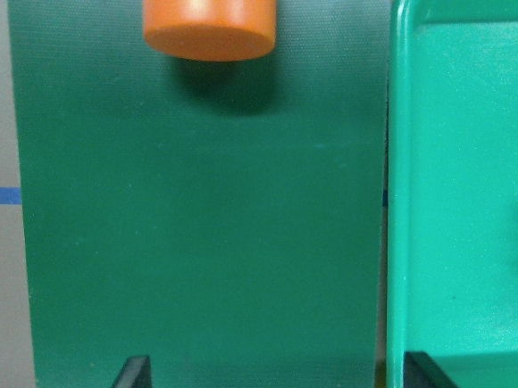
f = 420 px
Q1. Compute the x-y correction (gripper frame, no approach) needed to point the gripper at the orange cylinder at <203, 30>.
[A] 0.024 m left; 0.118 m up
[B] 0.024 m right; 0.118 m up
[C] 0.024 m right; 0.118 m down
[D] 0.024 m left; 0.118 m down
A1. A

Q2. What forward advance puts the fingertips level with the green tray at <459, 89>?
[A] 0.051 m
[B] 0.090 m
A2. B

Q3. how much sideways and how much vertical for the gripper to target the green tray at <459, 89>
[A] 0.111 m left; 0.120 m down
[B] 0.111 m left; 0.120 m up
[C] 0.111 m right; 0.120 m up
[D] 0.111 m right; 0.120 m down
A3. C

